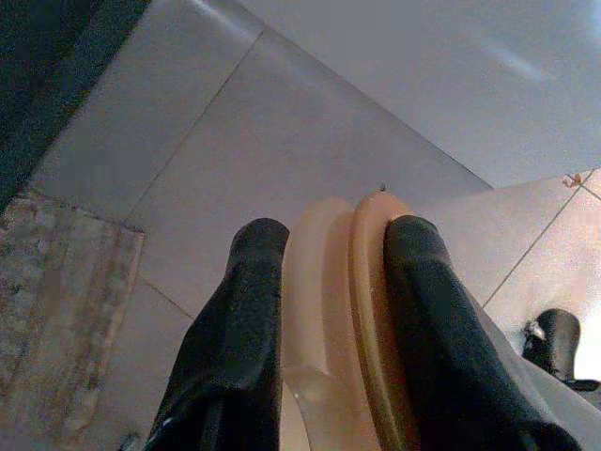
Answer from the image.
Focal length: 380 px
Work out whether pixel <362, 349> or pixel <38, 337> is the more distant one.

pixel <38, 337>

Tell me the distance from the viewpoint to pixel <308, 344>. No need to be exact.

7 cm

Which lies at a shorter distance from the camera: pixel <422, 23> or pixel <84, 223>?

pixel <422, 23>

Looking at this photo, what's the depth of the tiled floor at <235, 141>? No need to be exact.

65 cm

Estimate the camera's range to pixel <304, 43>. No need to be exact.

61 cm

